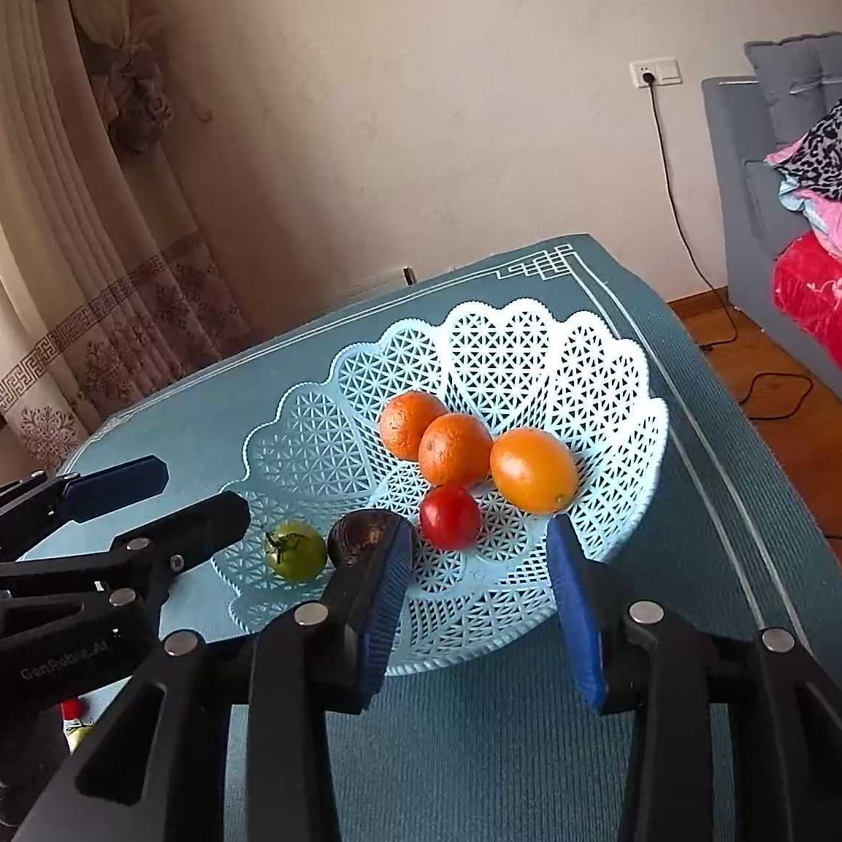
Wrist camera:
Query: Which of these is closer to the viewer: the wall socket near <663, 68> or the big orange near <533, 467>? Tell me briefly.
Result: The big orange, by the look of it.
Query: hey which is further back, the small red tomato near <448, 513> or the light blue lattice basket
Tell me briefly.
Result: That would be the light blue lattice basket.
Query: Give me the width of the small red tomato near <448, 513>, please. Tell me briefly.
Result: Around 1.1 inches across.
Query: Would you mind estimating how wide the big orange near <533, 467> is? Tell me briefly.
Result: About 1.5 inches across.
